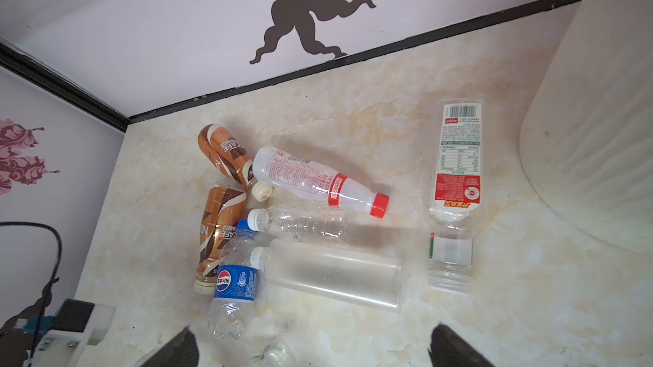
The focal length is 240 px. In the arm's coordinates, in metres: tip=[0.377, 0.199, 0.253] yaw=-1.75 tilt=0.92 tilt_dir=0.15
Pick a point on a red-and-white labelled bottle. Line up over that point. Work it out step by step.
Red-and-white labelled bottle: pixel (457, 161)
Spot straight below the gripper: (386, 317)
Gap right in the image ≈ 0.100 m
Gap up in the image ≈ 0.146 m
Image right, in the arm's axes = (cos(yaw), sin(yaw)) = (cos(-1.75), sin(-1.75)) = (-0.178, -0.984)
Image up, in the arm's axes = (-sin(yaw), cos(yaw)) = (0.984, -0.178)
Move = gap right × image right + gap up × image up = 0.100 × (-0.178, -0.984) + 0.146 × (0.984, -0.178) = (0.126, -0.124) m
Target = tip + move = (0.377, 0.199) + (0.126, -0.124) = (0.503, 0.075) m
Length of the move = √(0.126² + (-0.124)²) = 0.177 m
Already lined up (within 0.02 m)? 0.177 ≥ 0.02, so no
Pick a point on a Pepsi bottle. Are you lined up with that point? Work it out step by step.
Pepsi bottle: pixel (236, 281)
Spot straight below the gripper: (386, 317)
Gap right in the image ≈ -0.189 m
Gap up in the image ≈ 0.042 m
Image right, in the arm's axes = (cos(yaw), sin(yaw)) = (cos(-1.75), sin(-1.75)) = (-0.178, -0.984)
Image up, in the arm's axes = (-sin(yaw), cos(yaw)) = (0.984, -0.178)
Move = gap right × image right + gap up × image up = -0.189 × (-0.178, -0.984) + 0.042 × (0.984, -0.178) = (0.075, 0.178) m
Target = tip + move = (0.377, 0.199) + (0.075, 0.178) = (0.452, 0.377) m
Length of the move = √(0.075² + 0.178²) = 0.193 m
Lined up (within 0.02 m)? 0.193 ≥ 0.02, so no
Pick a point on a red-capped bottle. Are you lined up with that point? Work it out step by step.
Red-capped bottle: pixel (313, 180)
Spot straight below the gripper: (386, 317)
Gap right in the image ≈ -0.070 m
Gap up in the image ≈ 0.161 m
Image right, in the arm's axes = (cos(yaw), sin(yaw)) = (cos(-1.75), sin(-1.75)) = (-0.178, -0.984)
Image up, in the arm's axes = (-sin(yaw), cos(yaw)) = (0.984, -0.178)
Move = gap right × image right + gap up × image up = -0.070 × (-0.178, -0.984) + 0.161 × (0.984, -0.178) = (0.171, 0.040) m
Target = tip + move = (0.377, 0.199) + (0.171, 0.040) = (0.548, 0.239) m
Length of the move = √(0.171² + 0.040²) = 0.176 m
Lined up (within 0.02 m)? 0.176 ≥ 0.02, so no
